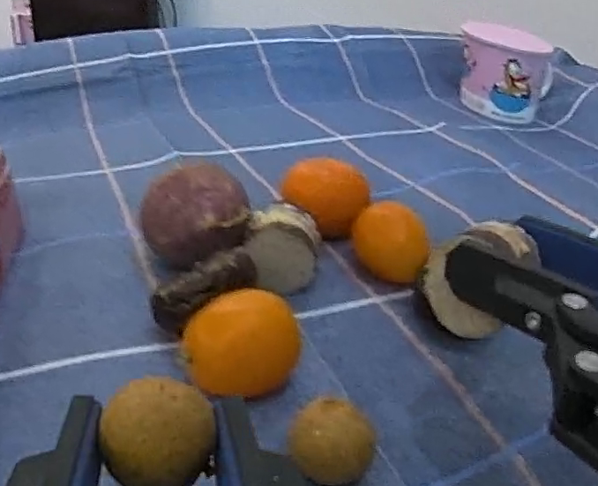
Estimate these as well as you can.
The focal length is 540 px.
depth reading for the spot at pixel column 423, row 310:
22.9 cm.
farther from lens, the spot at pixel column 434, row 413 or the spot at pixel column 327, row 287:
The spot at pixel column 327, row 287.
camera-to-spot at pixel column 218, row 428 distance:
10.6 cm.
